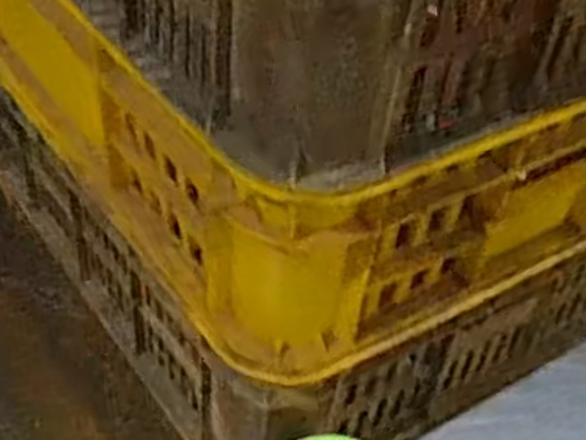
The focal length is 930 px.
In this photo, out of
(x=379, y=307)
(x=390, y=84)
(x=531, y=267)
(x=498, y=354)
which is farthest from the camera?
(x=498, y=354)

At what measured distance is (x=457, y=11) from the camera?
0.429 m

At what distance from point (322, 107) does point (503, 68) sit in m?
0.117

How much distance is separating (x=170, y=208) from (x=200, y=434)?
173 millimetres

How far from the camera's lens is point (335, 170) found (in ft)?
1.427

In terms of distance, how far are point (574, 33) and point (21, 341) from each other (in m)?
0.475

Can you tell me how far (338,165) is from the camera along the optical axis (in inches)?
17.06

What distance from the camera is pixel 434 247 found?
0.550m

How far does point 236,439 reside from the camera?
621 millimetres

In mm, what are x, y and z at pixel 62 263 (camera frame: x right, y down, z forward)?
(-194, 36, 778)

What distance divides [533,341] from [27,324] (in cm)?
40.3

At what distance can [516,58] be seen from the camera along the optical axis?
48.2cm

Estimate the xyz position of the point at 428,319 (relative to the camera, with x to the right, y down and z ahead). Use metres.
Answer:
(0.084, 0.062, 0.584)

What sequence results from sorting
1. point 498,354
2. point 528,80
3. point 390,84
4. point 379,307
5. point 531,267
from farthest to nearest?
point 498,354 > point 531,267 > point 379,307 > point 528,80 > point 390,84

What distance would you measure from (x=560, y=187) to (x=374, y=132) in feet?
0.702

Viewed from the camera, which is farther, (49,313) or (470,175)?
(49,313)

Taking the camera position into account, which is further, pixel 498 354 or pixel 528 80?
pixel 498 354

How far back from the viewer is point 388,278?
54.2cm

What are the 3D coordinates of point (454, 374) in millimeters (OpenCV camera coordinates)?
(118, 113, 681)

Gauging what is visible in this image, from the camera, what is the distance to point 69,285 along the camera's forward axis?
30.19 inches

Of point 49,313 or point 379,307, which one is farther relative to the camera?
point 49,313

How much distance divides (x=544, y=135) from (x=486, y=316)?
16.4cm

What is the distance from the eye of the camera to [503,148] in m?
0.530
